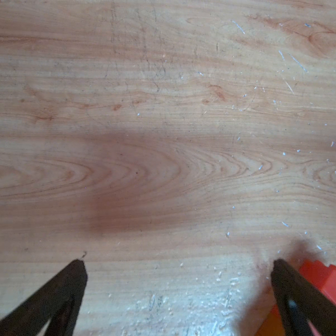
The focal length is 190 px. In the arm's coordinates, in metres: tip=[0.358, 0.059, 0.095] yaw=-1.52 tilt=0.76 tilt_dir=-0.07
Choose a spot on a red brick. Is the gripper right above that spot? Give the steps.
Red brick: at (327, 281)
Where the gripper would land: (167, 248)
Offset right in the image ≈ 0.128 m
Offset up in the image ≈ -0.023 m
Image right, in the arm's axes = (cos(yaw), sin(yaw)) = (cos(-1.52), sin(-1.52)) = (0.051, -0.999)
Image up, in the arm's axes = (-sin(yaw), cos(yaw)) = (0.999, 0.051)
Move = offset right × image right + offset up × image up = 0.128 × (0.051, -0.999) + (-0.023) × (0.999, 0.051) = (-0.016, -0.129) m
Goal = tip + move = (0.358, 0.059) + (-0.016, -0.129) = (0.342, -0.070) m
Distance to move = √((-0.016)² + (-0.129)²) = 0.130 m
Lined up (within 0.02 m)? 0.130 ≥ 0.02, so no
